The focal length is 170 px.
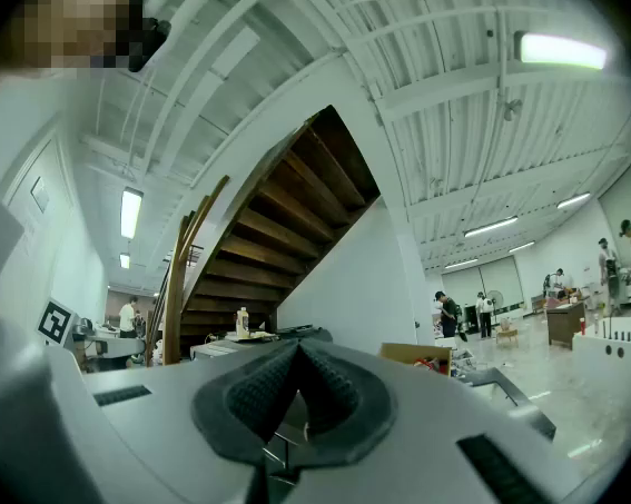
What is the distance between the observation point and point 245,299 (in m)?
2.07

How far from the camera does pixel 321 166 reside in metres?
1.37

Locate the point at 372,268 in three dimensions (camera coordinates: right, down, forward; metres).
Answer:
(0.639, 0.184, 1.844)

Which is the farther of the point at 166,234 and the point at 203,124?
the point at 166,234

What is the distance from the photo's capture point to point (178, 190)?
1.60 m

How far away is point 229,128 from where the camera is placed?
1.12m

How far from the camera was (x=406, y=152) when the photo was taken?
59.46 inches

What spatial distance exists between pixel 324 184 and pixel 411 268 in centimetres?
138.5

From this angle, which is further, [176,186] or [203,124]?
[176,186]

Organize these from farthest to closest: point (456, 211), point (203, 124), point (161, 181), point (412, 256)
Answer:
1. point (456, 211)
2. point (412, 256)
3. point (161, 181)
4. point (203, 124)

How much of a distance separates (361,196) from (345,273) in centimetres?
89.8

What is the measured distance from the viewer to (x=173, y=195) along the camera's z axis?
1.64 meters

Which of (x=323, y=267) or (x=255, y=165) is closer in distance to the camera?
(x=255, y=165)

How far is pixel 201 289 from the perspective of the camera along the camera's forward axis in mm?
1441

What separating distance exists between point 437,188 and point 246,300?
3.06 meters

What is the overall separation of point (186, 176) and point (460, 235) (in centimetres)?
520.2

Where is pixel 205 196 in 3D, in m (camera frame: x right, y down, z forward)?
(-1.105, -0.576, 1.465)

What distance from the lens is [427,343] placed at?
1.77m

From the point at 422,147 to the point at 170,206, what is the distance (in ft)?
10.16

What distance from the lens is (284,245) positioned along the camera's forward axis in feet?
5.68

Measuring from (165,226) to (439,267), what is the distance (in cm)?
711.5

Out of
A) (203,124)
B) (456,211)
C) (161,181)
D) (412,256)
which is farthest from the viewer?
(456,211)

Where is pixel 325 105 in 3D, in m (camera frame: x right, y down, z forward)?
(0.076, -0.921, 0.871)
